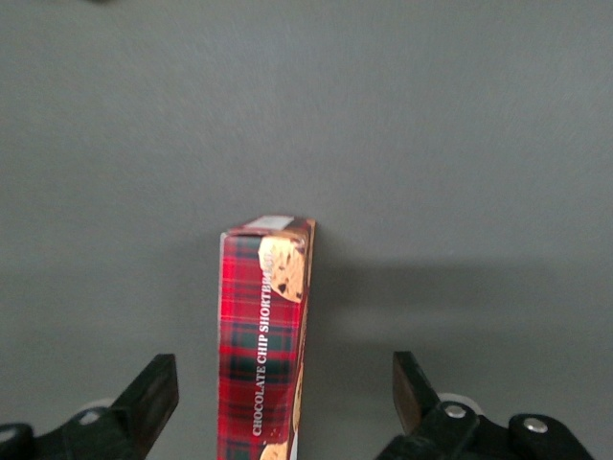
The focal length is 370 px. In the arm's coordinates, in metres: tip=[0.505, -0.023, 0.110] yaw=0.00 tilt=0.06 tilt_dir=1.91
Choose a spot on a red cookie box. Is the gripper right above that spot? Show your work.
Red cookie box: at (261, 345)
Spot straight below the gripper: (281, 354)
Gap right in the picture ~ -0.004 m
Gap up in the picture ~ 0.018 m
Picture right, in the arm's axes = (cos(yaw), sin(yaw)) = (cos(0.00), sin(0.00)) = (1.000, 0.000)
Picture up, in the arm's axes = (-sin(yaw), cos(yaw)) = (0.000, 1.000)
Move = gap right * picture right + gap up * picture up = -0.004 * (1.000, 0.000) + 0.018 * (0.000, 1.000) = (-0.004, 0.018) m
Target = tip + move = (0.505, -0.023) + (-0.004, 0.018) = (0.501, -0.005) m
Distance to move = sqrt((-0.004)**2 + 0.018**2) = 0.018 m
Lined up (within 0.02 m)? 0.018 < 0.02, so yes
